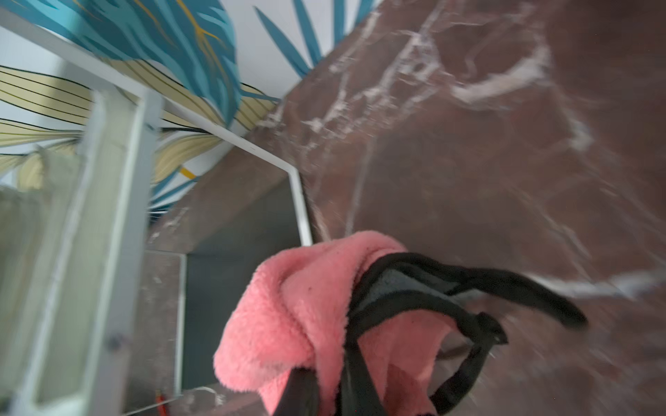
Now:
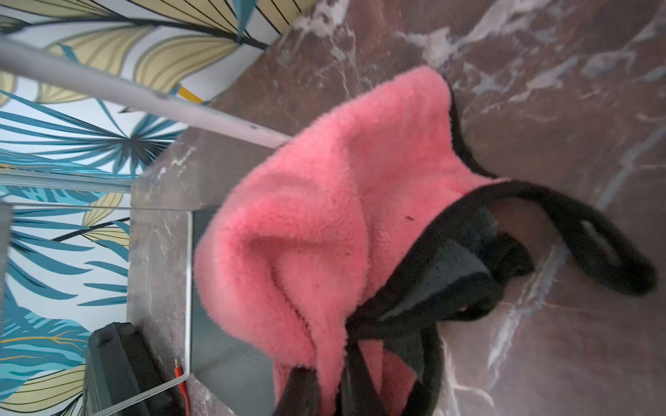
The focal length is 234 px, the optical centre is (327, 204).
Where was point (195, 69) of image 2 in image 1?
[194, 155]
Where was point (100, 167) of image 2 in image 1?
hidden
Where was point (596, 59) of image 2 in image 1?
[360, 122]
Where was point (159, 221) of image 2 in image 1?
[148, 277]
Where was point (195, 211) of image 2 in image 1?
[188, 254]
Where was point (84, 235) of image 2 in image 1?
hidden
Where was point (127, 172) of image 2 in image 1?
hidden
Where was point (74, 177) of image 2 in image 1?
hidden
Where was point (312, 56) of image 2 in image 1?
[267, 137]
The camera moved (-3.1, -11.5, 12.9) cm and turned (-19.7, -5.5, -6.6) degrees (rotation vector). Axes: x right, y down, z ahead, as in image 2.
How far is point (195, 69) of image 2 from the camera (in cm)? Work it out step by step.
Match in image 1: (194, 155)
Lens distortion: small, but non-square pixels can throw off triangulation
Estimated depth ~ 30.1 cm
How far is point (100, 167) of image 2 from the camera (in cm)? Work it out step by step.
Match in image 1: hidden, so can't triangulate
Estimated depth ~ 57.5 cm
